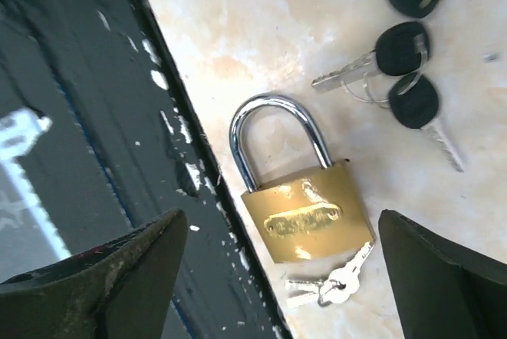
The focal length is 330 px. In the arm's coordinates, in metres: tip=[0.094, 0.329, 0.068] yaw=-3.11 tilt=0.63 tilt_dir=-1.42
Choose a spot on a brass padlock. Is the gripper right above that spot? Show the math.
Brass padlock: pixel (304, 207)
Going straight down, the gripper lands at: (292, 188)
Gap right in the image ≈ 0.007 m
Gap up in the image ≈ -0.011 m
Image right, in the arm's axes = (cos(yaw), sin(yaw)) = (cos(-3.11), sin(-3.11)) = (-1.000, -0.032)
Image up, in the arm's axes = (-sin(yaw), cos(yaw)) = (0.032, -1.000)
Move = gap right × image right + gap up × image up = 0.007 × (-1.000, -0.032) + (-0.011) × (0.032, -1.000) = (-0.007, 0.011) m
New position = tip + move = (0.094, 0.329) + (-0.007, 0.011) = (0.087, 0.340) m
Length of the move = √((-0.007)² + 0.011²) = 0.013 m
Lined up (within 0.02 m)? 0.013 < 0.02, so yes
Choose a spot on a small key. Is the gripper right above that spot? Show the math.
Small key: pixel (393, 59)
Going straight down, the gripper lands at: (292, 188)
Gap right in the image ≈ 0.050 m
Gap up in the image ≈ 0.069 m
Image right, in the arm's axes = (cos(yaw), sin(yaw)) = (cos(-3.11), sin(-3.11)) = (-1.000, -0.032)
Image up, in the arm's axes = (-sin(yaw), cos(yaw)) = (0.032, -1.000)
Move = gap right × image right + gap up × image up = 0.050 × (-1.000, -0.032) + 0.069 × (0.032, -1.000) = (-0.048, -0.071) m
New position = tip + move = (0.094, 0.329) + (-0.048, -0.071) = (0.046, 0.258) m
Length of the move = √((-0.048)² + (-0.071)²) = 0.086 m
Lined up (within 0.02 m)? 0.086 ≥ 0.02, so no
